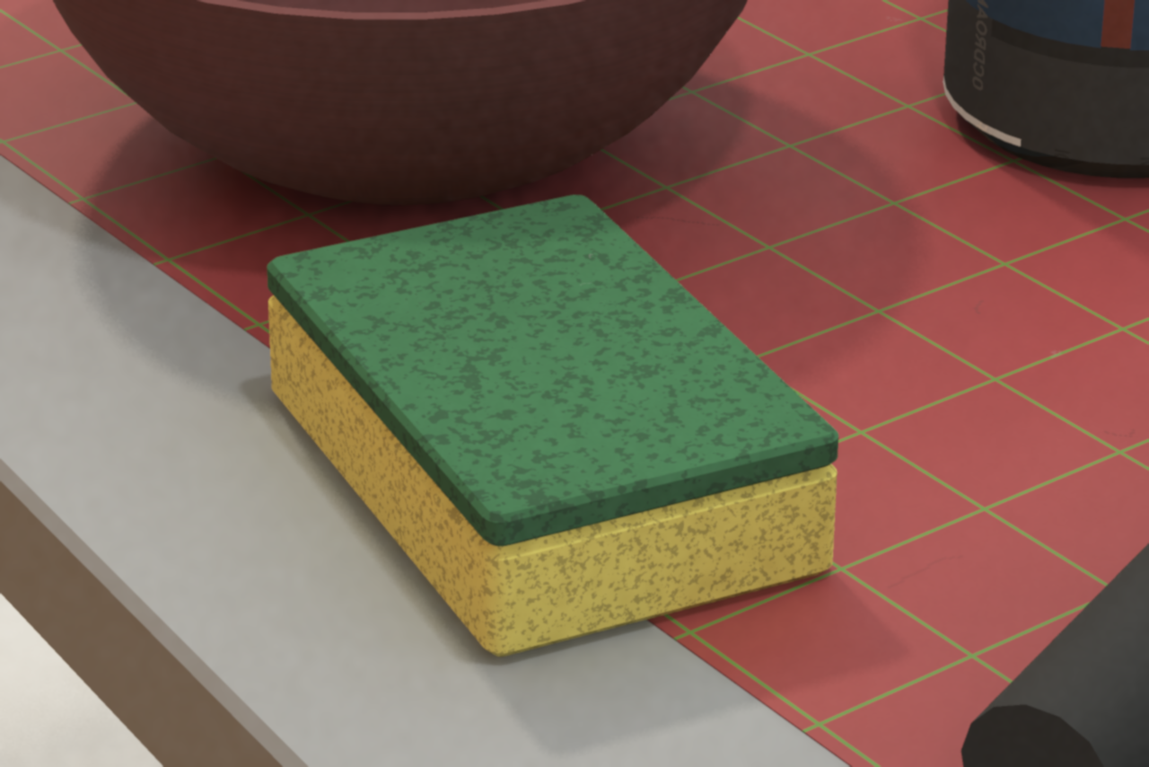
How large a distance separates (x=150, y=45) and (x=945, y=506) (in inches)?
6.86

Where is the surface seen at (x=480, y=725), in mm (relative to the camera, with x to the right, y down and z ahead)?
(-15, 53, 575)

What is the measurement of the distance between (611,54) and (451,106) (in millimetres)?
32

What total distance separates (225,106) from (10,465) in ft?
0.286

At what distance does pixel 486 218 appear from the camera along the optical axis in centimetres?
66.5

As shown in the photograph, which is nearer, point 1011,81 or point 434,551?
point 434,551

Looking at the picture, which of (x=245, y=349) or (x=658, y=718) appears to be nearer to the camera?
(x=658, y=718)

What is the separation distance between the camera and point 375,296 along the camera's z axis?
0.638 meters

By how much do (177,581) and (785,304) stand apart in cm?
14.4

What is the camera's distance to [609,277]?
0.645m

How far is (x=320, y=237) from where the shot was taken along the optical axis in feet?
2.355

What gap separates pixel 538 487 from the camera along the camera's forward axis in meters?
0.583

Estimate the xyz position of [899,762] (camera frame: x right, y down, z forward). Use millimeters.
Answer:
(50, 58, 566)

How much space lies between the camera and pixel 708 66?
2.588 ft

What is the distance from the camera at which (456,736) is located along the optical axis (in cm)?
57.2

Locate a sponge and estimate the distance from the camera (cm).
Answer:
(550, 422), 60.1 cm

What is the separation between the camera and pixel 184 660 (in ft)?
1.943

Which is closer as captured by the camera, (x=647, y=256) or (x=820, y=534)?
(x=820, y=534)
